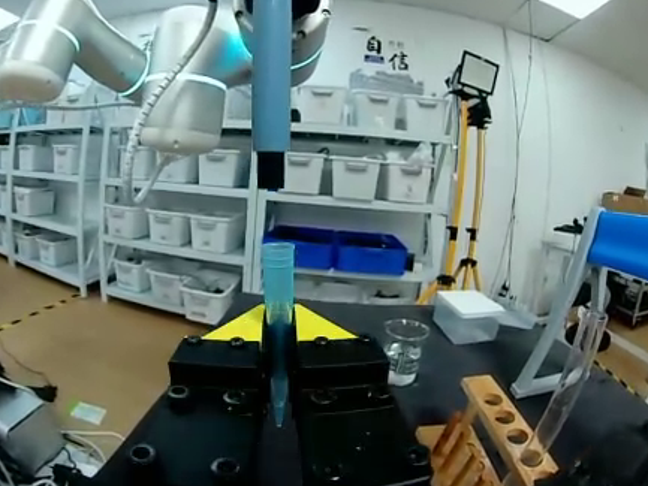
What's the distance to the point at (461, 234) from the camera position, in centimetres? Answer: 232 centimetres
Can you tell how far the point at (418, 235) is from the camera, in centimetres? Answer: 238 centimetres
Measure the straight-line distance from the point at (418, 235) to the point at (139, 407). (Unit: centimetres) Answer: 214 centimetres
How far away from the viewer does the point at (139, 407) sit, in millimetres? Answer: 1103 millimetres
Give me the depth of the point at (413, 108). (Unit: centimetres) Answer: 172 centimetres
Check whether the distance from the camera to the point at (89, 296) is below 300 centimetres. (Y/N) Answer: Y
